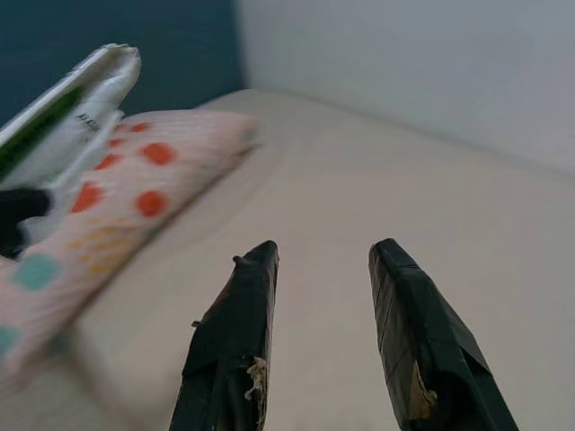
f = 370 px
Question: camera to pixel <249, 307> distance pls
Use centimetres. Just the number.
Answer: 7.1

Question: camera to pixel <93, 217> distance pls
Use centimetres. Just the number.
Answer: 55.8

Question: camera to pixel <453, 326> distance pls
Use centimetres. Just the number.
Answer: 7.0

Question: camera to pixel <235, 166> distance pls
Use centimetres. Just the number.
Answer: 83.7

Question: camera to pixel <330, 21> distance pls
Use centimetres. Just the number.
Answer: 94.1

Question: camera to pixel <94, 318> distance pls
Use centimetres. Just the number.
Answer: 54.8

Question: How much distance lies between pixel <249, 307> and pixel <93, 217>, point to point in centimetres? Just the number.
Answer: 56.6

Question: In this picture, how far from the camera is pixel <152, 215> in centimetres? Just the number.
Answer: 62.6

